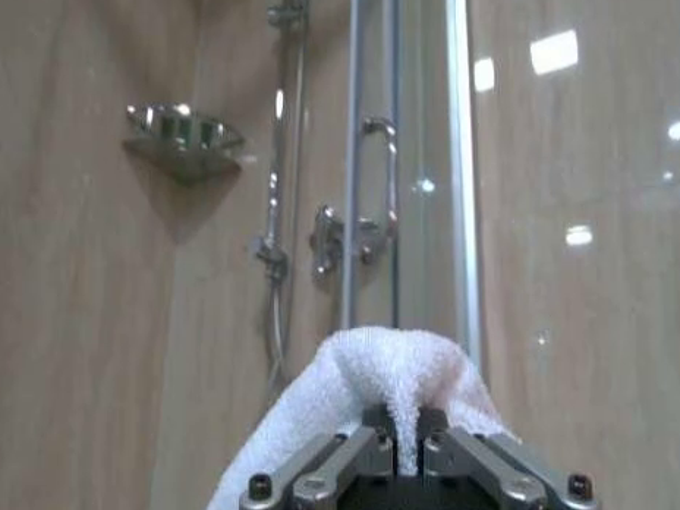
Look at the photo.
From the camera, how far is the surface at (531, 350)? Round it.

0.8 meters.

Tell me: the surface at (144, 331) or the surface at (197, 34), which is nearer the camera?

The surface at (144, 331).

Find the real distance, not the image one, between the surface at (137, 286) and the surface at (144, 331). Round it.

0.1 meters.

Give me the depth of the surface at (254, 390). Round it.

1.1 meters.

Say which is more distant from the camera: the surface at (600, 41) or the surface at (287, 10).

The surface at (287, 10).

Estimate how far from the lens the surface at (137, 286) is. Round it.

1.2 meters.

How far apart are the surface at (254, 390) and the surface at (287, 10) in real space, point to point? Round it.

0.8 meters.

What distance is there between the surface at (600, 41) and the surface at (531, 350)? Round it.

0.5 meters.

